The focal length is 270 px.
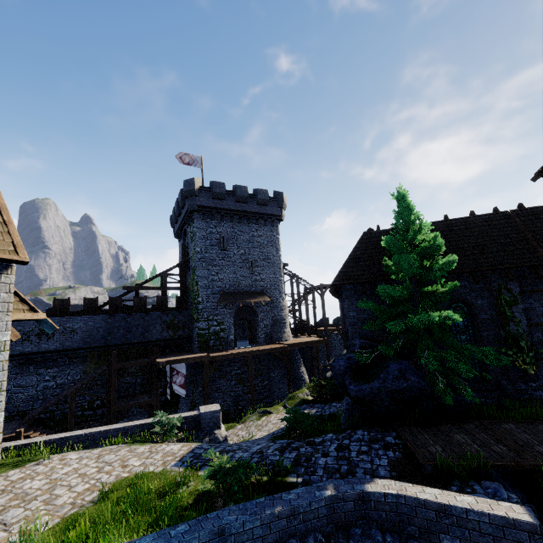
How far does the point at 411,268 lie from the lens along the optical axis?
10.9 m

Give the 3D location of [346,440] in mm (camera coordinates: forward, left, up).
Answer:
(9500, -2627, -5923)

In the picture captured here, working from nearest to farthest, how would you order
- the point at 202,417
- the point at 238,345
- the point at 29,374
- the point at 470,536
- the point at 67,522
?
the point at 470,536 < the point at 67,522 < the point at 202,417 < the point at 29,374 < the point at 238,345

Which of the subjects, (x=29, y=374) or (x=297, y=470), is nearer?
(x=297, y=470)

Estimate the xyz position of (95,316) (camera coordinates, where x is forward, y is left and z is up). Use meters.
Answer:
(23.34, 15.14, -3.83)

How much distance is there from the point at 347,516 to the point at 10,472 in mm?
10825

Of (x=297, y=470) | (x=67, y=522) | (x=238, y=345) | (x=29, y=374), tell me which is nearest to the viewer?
(x=67, y=522)

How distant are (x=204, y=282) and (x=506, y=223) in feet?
75.1

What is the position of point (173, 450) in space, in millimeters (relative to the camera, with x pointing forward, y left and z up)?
(9633, 3477, -6367)

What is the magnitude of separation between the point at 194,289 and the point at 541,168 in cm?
2719

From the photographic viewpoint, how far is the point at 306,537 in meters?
5.50

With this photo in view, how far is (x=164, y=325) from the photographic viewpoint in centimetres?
2612

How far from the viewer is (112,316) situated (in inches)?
945

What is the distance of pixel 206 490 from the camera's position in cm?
687

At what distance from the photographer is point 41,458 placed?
9.91 m

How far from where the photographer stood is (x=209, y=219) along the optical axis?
28.1 metres

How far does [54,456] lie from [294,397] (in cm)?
1428

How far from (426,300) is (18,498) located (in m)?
14.8

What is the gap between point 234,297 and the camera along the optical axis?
2744 cm

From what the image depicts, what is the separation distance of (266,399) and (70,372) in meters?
17.1

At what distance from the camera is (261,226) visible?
3080cm

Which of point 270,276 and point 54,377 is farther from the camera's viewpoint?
point 270,276
